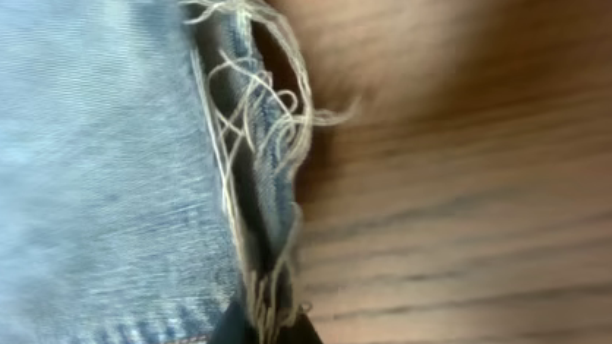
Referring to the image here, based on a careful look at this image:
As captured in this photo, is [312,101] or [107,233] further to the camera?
[107,233]

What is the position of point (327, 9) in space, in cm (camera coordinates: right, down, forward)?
(0.5, -3.9, 11.3)

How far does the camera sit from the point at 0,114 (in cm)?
15.6

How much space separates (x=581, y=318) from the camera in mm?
125

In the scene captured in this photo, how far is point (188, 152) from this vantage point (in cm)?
14.1

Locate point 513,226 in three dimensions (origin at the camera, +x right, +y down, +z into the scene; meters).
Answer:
(0.050, 0.013, 0.121)

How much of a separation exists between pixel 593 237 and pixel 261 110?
0.085 metres

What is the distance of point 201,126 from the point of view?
0.135 metres

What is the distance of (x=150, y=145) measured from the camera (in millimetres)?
144

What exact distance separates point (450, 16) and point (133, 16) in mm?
85

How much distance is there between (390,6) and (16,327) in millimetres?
189

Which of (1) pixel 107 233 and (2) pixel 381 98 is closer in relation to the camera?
(2) pixel 381 98

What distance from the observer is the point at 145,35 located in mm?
131

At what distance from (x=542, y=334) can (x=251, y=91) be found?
0.099 metres

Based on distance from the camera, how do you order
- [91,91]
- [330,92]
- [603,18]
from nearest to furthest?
[603,18], [330,92], [91,91]

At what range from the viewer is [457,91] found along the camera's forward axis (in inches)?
4.41

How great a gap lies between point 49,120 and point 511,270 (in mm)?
146

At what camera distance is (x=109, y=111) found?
14.4 cm

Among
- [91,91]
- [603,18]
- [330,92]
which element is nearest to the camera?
[603,18]

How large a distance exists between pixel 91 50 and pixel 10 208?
0.076m

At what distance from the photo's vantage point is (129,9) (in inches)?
5.10

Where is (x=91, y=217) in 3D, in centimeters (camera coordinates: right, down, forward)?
(-7.5, 1.6, 16.1)

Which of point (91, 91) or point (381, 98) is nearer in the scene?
point (381, 98)
